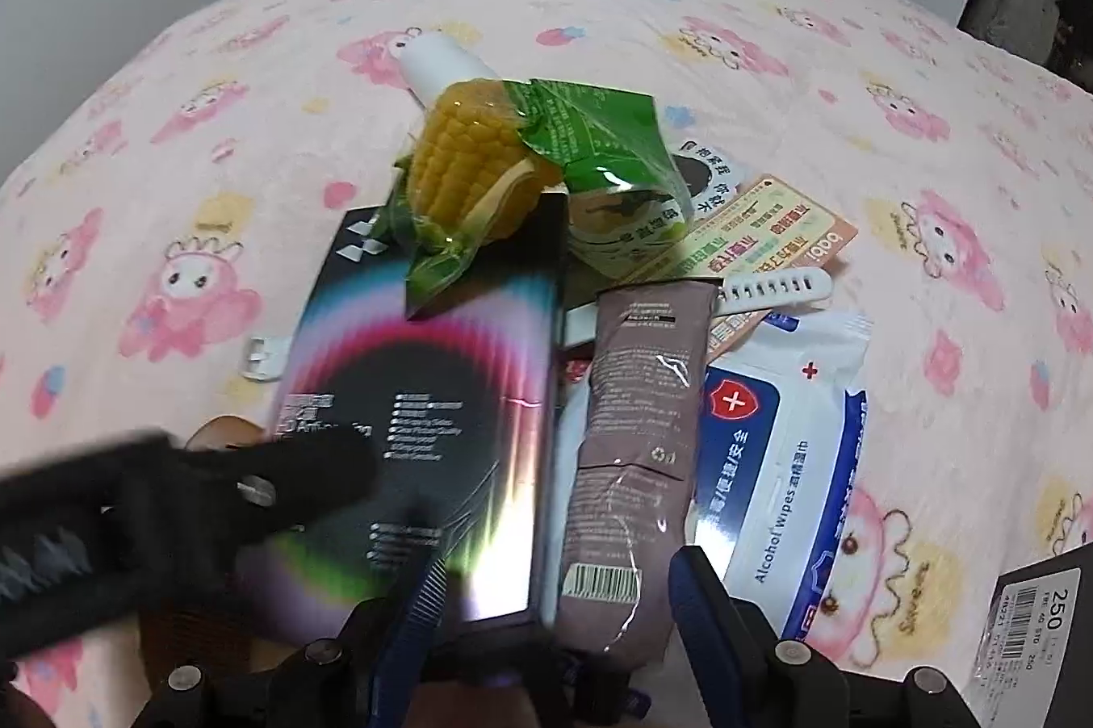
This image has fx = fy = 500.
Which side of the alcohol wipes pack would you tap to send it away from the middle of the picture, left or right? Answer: left
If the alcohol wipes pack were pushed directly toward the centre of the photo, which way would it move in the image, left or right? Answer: left
